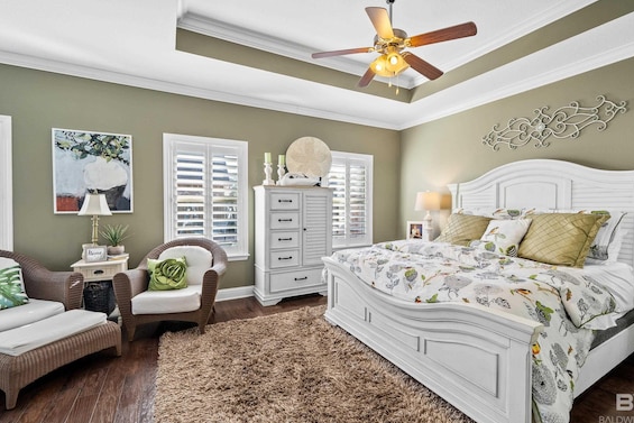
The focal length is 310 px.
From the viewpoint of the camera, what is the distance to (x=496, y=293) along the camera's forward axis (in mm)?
1716

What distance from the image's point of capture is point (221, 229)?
162 inches

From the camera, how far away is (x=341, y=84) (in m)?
3.78

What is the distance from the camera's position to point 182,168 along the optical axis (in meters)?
3.89

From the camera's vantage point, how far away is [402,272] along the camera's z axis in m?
2.33

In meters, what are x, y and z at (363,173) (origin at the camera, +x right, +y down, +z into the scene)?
(0.78, -0.64, 5.14)

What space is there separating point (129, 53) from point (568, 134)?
4.45 meters

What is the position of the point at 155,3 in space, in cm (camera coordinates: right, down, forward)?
(-117, -152, 230)

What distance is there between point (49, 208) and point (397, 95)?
4205 mm

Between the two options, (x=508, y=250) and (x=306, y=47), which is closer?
(x=508, y=250)

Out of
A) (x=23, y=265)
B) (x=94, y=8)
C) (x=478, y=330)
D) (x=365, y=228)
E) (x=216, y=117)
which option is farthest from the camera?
(x=365, y=228)

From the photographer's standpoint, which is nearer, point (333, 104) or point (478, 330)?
point (478, 330)

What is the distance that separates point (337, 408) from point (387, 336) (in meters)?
0.72

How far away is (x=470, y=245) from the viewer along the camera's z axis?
116 inches

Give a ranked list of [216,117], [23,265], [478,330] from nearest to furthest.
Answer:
[478,330]
[23,265]
[216,117]

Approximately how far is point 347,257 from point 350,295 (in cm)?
36

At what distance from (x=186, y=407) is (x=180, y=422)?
13 cm

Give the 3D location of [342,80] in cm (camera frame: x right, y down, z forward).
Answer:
(33, -162, 378)

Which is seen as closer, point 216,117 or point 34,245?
point 34,245

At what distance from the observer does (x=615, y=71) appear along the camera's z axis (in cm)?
271

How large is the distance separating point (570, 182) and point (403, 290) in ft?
7.27

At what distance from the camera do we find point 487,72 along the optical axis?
3244 millimetres

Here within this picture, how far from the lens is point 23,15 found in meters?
2.44
